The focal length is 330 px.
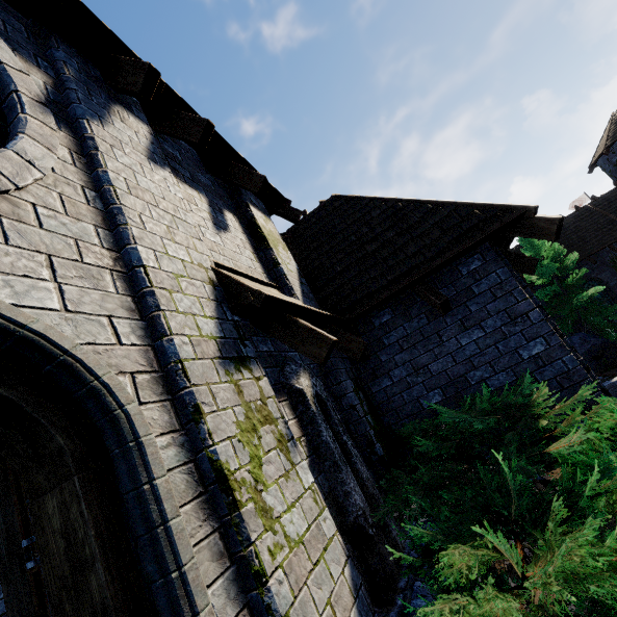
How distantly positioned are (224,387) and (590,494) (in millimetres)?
2508

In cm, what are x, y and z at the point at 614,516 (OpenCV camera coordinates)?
(213, 146, 231)

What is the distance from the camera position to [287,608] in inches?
67.4

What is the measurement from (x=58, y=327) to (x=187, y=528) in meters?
1.18

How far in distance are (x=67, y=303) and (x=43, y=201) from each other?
742 mm

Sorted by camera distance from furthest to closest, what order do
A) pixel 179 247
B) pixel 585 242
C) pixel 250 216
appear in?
pixel 585 242 → pixel 250 216 → pixel 179 247

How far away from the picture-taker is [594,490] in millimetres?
2146

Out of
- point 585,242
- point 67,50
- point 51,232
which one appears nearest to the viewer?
point 51,232

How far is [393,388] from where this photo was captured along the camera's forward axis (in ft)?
17.8

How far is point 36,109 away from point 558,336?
6.20 metres

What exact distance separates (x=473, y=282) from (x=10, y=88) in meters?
5.54

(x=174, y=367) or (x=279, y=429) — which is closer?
(x=174, y=367)

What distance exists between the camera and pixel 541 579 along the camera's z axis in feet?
5.76

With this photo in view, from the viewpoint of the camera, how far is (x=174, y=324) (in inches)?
87.7

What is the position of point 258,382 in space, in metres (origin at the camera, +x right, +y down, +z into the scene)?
(-0.41, 0.61, 2.73)

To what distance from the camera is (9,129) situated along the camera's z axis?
226cm

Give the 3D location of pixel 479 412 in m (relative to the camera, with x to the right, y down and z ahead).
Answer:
(1.94, 1.19, 3.79)

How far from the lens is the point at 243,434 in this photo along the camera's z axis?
2.20m

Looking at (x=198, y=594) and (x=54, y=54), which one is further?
(x=54, y=54)

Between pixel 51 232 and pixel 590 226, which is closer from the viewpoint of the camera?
pixel 51 232

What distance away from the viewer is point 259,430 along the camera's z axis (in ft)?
7.78

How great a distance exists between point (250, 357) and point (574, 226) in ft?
93.4

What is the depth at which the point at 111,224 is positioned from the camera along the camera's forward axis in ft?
7.93
